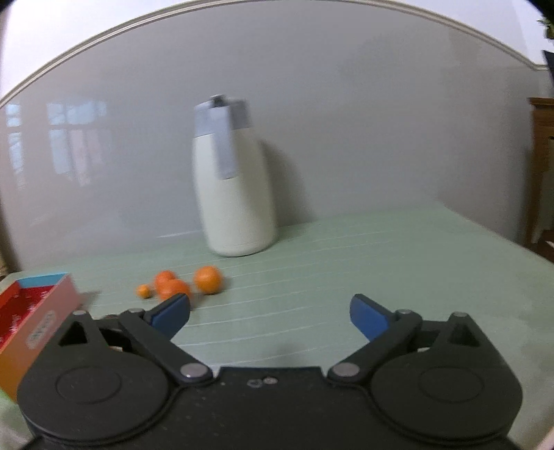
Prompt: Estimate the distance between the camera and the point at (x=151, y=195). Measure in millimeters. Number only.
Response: 506

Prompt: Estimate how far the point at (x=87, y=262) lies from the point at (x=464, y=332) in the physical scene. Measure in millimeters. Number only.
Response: 660

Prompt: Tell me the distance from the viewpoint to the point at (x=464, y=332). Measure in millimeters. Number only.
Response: 69

